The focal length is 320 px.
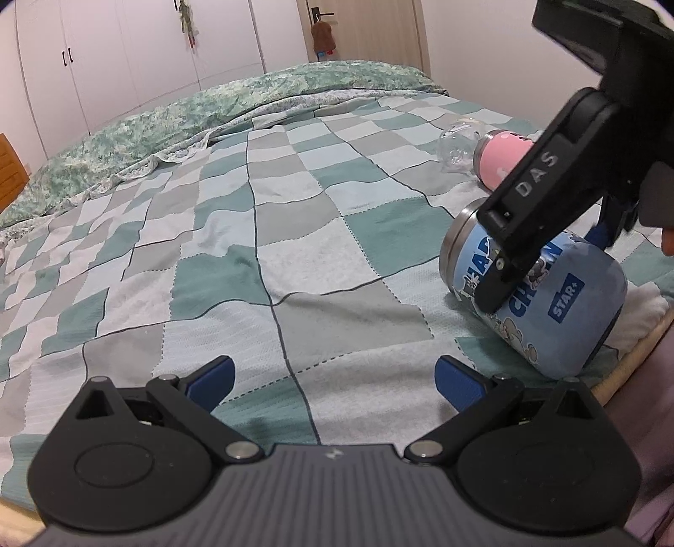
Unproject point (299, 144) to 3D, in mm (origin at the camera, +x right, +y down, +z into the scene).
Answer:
(-74, -284, 615)

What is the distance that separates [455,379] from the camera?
114 millimetres

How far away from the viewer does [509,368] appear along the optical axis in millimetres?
162

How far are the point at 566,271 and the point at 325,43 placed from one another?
85.51 inches

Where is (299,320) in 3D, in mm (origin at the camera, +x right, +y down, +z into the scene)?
(-25, 29, 223)

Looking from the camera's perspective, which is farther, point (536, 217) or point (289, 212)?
point (289, 212)

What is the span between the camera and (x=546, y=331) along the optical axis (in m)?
0.131

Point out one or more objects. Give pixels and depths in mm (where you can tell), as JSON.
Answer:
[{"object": "clear glass", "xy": [459, 145]}, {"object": "green quilt", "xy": [210, 110], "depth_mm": 808}]

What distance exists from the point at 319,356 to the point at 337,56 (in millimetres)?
2183

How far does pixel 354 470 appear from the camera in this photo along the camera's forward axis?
2.16 inches

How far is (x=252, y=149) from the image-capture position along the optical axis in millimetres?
643

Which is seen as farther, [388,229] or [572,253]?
[388,229]

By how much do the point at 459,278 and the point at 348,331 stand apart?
0.264 feet

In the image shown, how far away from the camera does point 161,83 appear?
4.853ft

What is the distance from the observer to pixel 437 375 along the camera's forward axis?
0.131 m

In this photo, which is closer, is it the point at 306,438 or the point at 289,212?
the point at 306,438

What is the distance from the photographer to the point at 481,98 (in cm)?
165.0

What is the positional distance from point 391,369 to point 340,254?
0.138 meters
